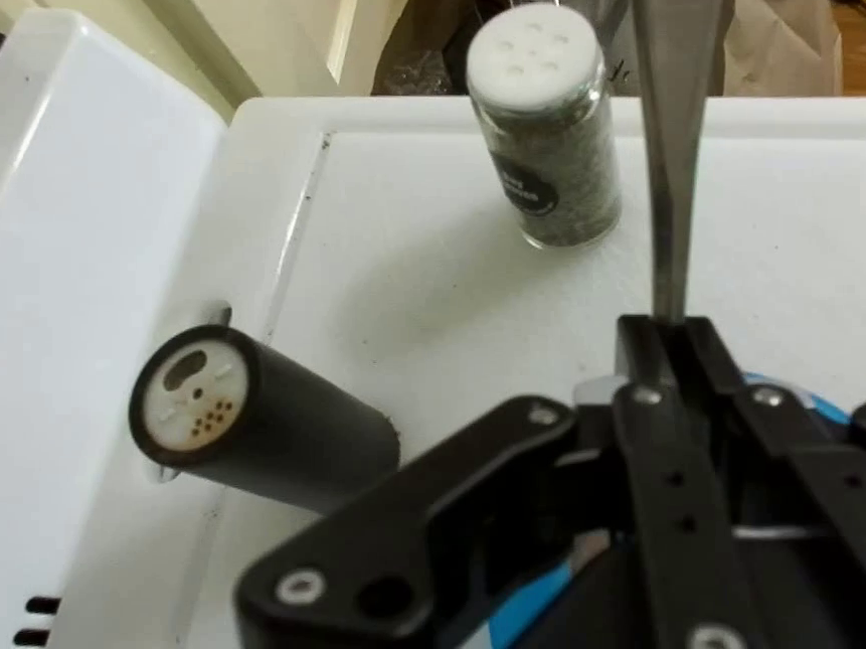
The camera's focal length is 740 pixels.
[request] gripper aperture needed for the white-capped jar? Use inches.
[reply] 1.6 inches
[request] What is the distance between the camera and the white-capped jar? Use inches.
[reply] 9.6 inches
